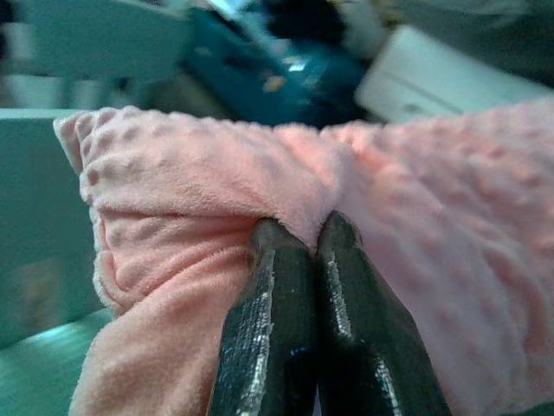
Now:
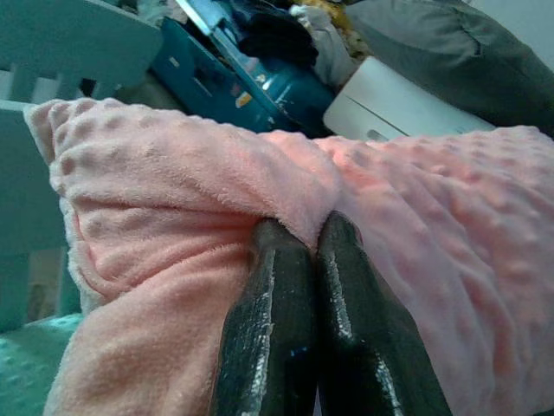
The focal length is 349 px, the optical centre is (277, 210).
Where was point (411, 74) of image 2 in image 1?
[451, 40]
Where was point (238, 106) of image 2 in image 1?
[267, 91]
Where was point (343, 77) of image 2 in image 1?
[375, 49]
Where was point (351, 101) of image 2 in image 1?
[385, 76]
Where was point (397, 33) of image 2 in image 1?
out of view
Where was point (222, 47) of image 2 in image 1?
[249, 31]
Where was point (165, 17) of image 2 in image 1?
[193, 6]
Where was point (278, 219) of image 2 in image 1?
moved
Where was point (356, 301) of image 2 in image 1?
on the gripper
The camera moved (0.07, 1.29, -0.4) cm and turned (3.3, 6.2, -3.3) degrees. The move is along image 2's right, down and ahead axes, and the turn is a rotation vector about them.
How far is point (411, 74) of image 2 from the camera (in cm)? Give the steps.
In image 1: (451, 40)
Lens distortion: small
Without the rotation = (451, 40) rotated by (-3.3, -6.2, 3.3) degrees = (411, 80)
Disparity in y = 80 - 74 = 6 px, too small to triangulate
Estimated depth ≈ 78.3 cm
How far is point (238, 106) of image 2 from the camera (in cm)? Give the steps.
In image 1: (267, 91)
Lens distortion: small
Without the rotation = (267, 91) rotated by (-3.3, -6.2, 3.3) degrees = (236, 111)
Disparity in y = 111 - 106 = 5 px, too small to triangulate
Estimated depth ≈ 94.5 cm
